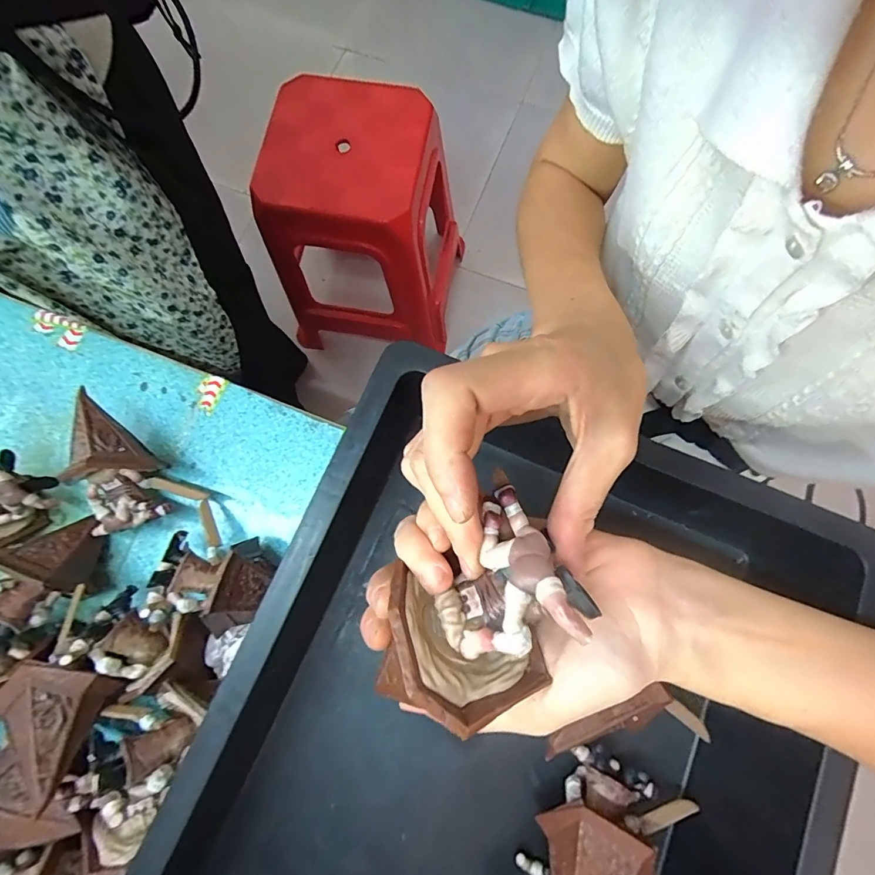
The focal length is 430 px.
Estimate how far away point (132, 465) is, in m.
0.283
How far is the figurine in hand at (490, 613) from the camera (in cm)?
15.2
